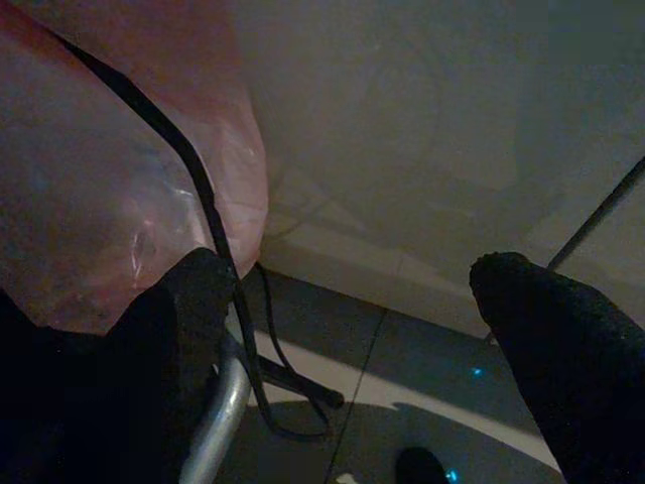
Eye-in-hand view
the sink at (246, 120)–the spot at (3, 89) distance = no sink in this image
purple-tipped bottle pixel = no purple-tipped bottle visible
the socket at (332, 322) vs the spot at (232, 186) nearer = not visible
